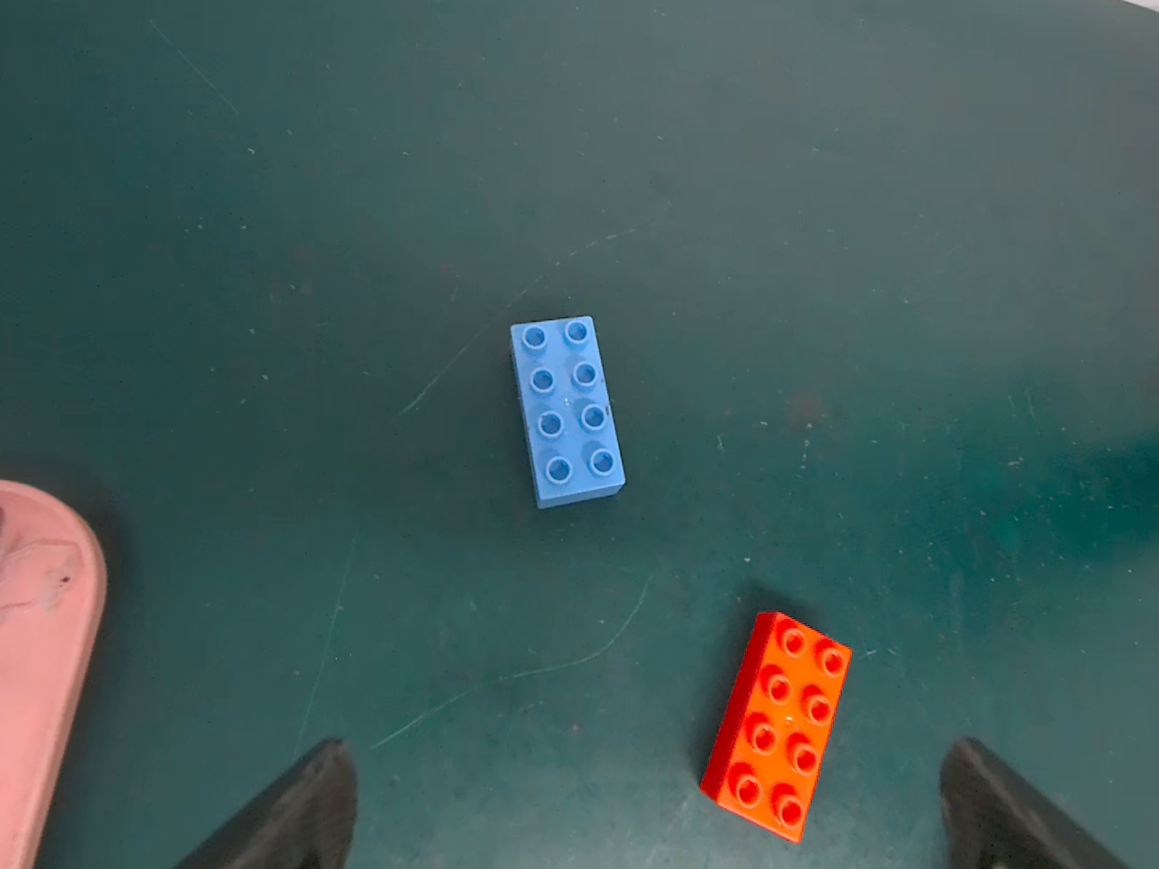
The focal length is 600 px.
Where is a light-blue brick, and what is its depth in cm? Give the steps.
Location: (565, 413)
Endpoints: (554, 319), (583, 499)
Span in the image = √((583 - 554)² + (499 - 319)²) = 182 px
Actual span ≈ 6.7 cm
Depth = focal length × actual span / span in the image = 600 × 6.7 / 182 = 22.1 cm
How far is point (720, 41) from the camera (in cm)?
30.5
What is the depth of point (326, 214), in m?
0.240
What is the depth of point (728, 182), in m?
0.284
